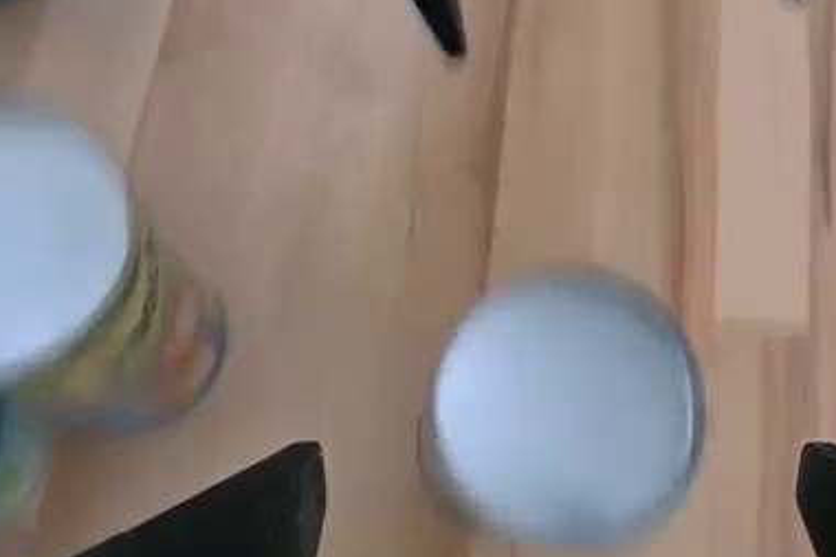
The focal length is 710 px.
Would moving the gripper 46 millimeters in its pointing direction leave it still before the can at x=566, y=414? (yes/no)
yes

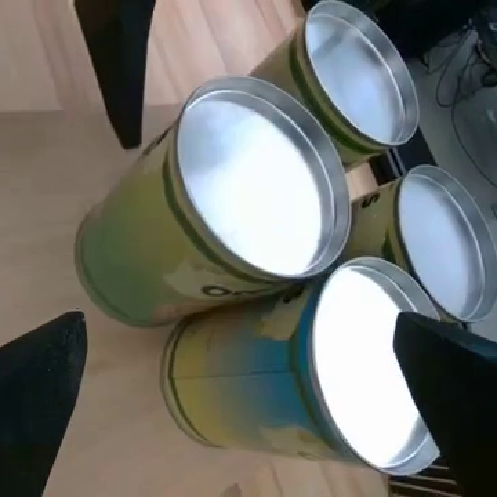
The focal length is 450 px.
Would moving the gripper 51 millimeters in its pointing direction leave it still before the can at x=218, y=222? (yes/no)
no

